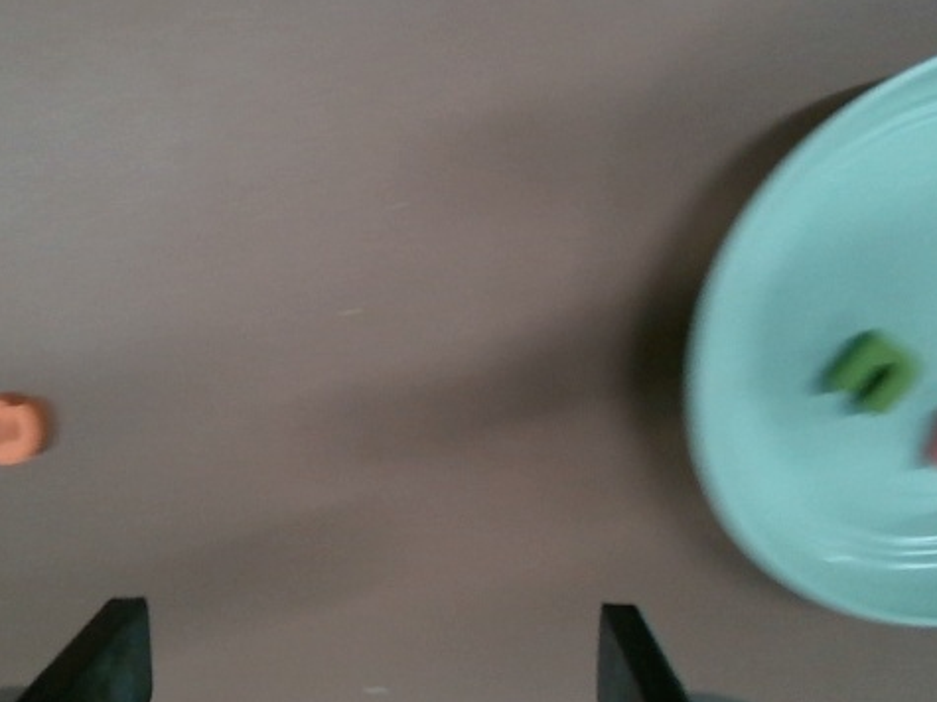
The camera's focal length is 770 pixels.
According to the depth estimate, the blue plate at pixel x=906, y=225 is 249 mm from the camera.
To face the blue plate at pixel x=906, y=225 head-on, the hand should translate 168 mm to the right and 88 mm up.
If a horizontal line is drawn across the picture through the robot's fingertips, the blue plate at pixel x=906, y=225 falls above it.
